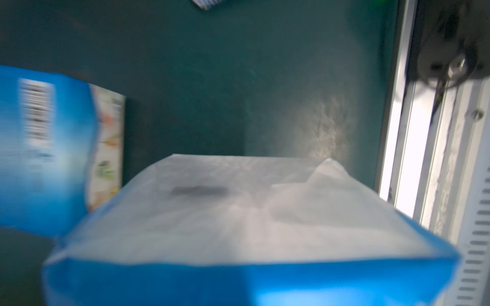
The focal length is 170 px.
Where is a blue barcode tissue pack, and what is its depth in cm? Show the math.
Pixel: (62, 119)
Edges: (55, 235), (62, 75)
Apparent size = sqrt((62 - 55)**2 + (235 - 75)**2) = 160 px
True size ~ 13.0 cm
Distance = focal length * true size / apparent size = 170 * 13.0 / 160 = 13.8 cm
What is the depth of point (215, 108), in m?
0.191
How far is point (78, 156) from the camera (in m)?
0.146
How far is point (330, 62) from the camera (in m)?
0.176
